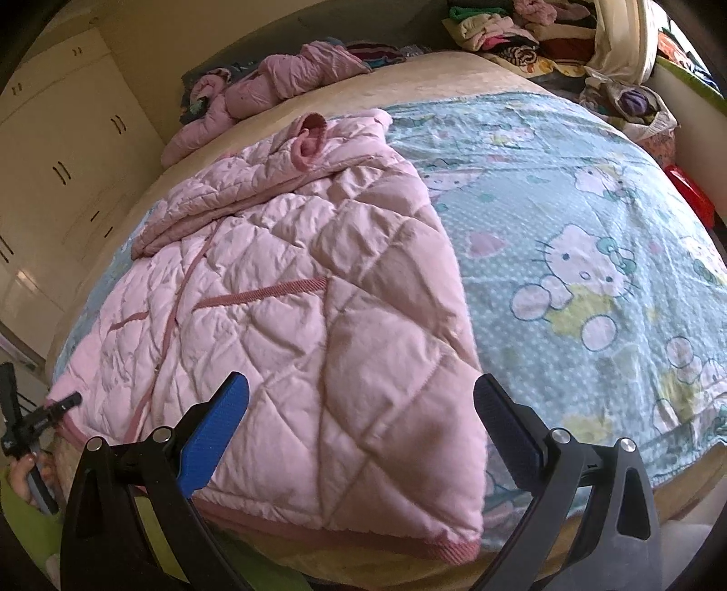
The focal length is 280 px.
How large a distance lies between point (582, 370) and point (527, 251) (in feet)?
0.34

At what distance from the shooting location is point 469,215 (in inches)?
9.33

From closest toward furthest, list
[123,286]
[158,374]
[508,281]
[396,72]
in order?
[508,281]
[158,374]
[123,286]
[396,72]

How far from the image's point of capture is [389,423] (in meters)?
0.13

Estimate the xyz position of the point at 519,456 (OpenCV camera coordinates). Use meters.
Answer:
(0.049, 0.049, 0.066)

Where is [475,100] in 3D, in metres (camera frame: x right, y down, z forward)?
(0.244, -0.427, 0.451)

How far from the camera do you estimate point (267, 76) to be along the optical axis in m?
1.05

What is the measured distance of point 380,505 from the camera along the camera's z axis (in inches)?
4.23

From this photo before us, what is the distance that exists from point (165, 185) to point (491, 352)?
4.669 ft

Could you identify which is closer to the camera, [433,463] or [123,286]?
[433,463]

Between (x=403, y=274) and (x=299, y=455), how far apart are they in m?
0.13

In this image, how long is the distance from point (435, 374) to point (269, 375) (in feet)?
0.34

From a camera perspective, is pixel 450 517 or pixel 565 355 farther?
pixel 565 355

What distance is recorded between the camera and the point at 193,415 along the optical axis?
76 mm

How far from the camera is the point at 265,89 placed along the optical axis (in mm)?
1096

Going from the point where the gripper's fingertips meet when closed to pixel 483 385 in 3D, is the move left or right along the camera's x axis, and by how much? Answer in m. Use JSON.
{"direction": "right", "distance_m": 0.047}

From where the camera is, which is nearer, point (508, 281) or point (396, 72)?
point (508, 281)

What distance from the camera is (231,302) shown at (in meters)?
0.22

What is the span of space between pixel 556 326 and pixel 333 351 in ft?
0.49

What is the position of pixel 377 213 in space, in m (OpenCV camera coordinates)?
(0.013, -0.071, 0.222)

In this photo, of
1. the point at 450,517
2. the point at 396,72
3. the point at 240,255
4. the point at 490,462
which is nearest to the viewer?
the point at 450,517

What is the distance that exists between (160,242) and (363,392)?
446 millimetres

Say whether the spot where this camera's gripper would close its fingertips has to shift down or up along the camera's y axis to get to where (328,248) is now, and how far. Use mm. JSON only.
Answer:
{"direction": "up", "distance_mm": 77}

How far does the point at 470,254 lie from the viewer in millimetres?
210

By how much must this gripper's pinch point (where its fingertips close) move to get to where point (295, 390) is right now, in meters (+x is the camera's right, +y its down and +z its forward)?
(-0.041, 0.019, 0.030)

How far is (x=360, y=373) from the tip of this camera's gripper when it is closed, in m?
0.02

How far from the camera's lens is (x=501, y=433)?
80 mm
